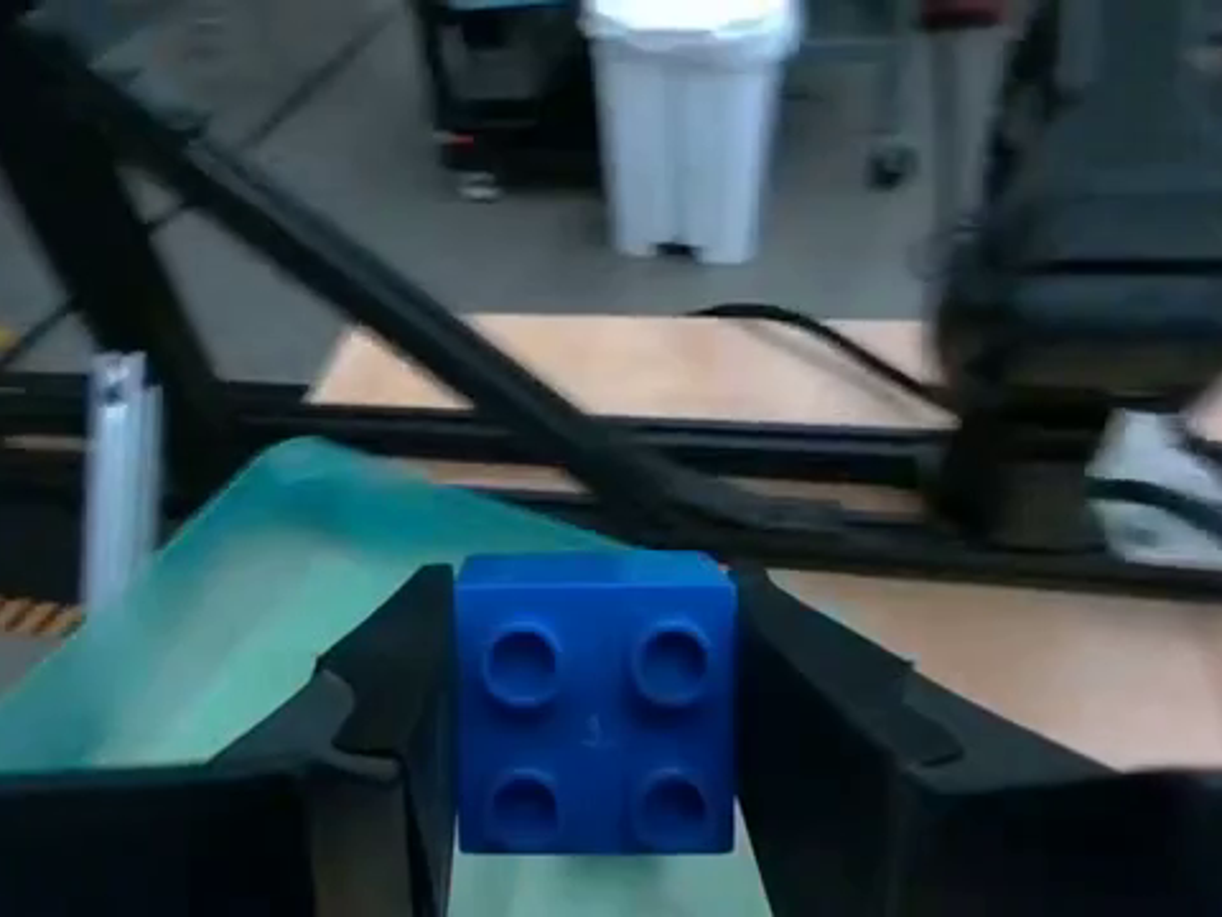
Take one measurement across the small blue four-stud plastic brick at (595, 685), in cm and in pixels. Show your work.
Actual span ≈ 3.4 cm
Edge pixels: (595, 554), (595, 852)
Apparent span = 852 - 554 = 298 px
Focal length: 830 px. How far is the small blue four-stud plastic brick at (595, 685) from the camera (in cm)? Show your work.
Depth = focal length × actual span / apparent span = 830 × 3.4 / 298 = 9.5 cm
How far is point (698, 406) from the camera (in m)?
0.43
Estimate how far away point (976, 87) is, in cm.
252.4
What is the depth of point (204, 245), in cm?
231.5
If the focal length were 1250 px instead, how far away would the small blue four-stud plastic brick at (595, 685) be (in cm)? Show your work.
Depth = focal length × actual span / apparent span = 1250 × 3.4 / 298 = 14.3 cm
